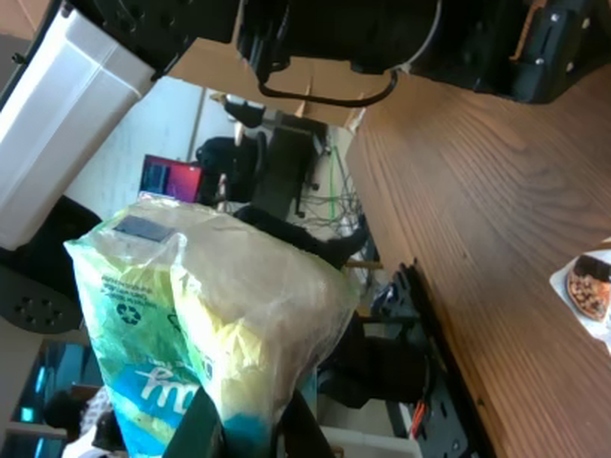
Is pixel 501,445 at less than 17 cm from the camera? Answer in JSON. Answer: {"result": false}
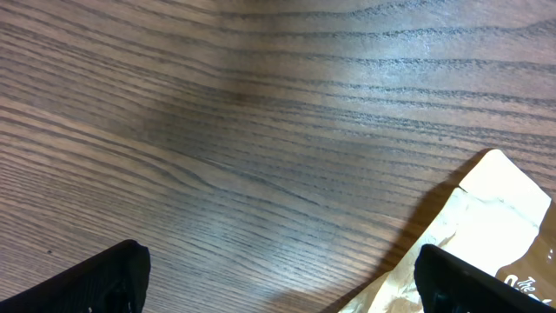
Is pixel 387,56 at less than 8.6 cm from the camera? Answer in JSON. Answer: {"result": false}
